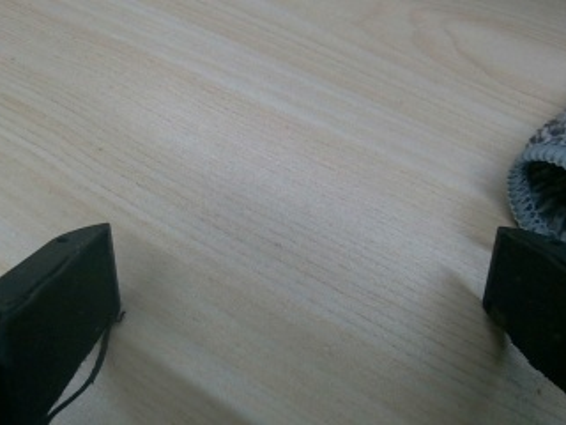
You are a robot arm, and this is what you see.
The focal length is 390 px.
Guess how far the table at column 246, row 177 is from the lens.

114 millimetres.

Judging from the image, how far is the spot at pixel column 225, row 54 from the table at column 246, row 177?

52 millimetres.

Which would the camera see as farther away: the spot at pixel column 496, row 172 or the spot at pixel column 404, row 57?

The spot at pixel column 404, row 57.

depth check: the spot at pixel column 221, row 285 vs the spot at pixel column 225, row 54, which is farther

The spot at pixel column 225, row 54.

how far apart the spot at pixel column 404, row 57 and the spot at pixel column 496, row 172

52 millimetres.

